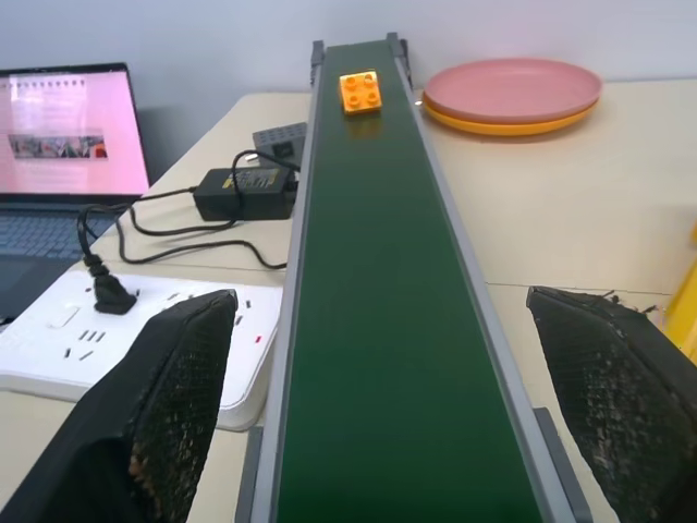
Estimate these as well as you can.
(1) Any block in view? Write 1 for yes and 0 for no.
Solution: 1
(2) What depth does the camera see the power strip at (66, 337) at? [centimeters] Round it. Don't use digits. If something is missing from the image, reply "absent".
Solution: twenty-eight centimetres
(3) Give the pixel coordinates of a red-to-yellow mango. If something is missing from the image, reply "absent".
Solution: absent
